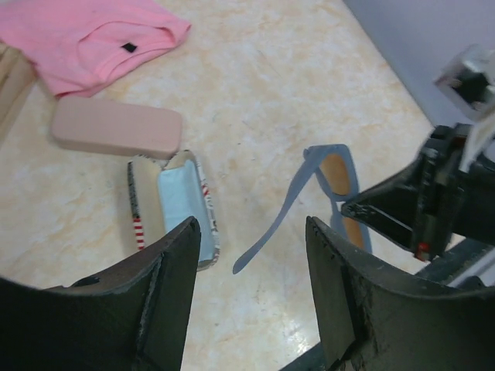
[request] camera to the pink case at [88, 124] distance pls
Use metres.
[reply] The camera is 0.395 metres from the pink case at [88, 124].
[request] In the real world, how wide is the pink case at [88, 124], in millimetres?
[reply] I'd estimate 71 millimetres.
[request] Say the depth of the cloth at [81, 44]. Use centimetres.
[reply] 44.1 centimetres, roughly.
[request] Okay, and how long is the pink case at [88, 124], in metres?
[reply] Estimated 0.161 metres.
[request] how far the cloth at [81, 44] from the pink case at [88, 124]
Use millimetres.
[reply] Straight line: 140 millimetres.
